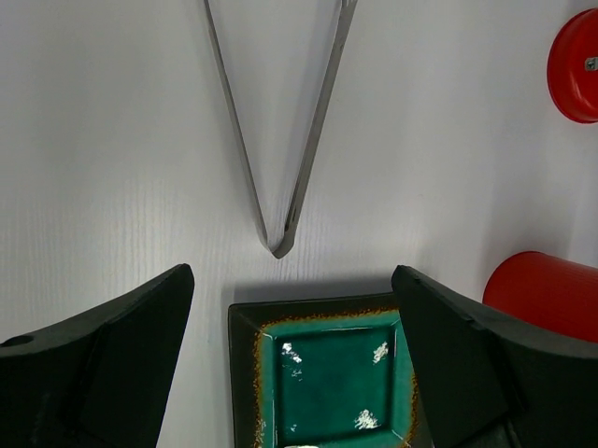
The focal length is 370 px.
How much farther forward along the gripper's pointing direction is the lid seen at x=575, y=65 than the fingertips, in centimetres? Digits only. 25.9
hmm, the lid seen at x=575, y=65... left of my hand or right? right
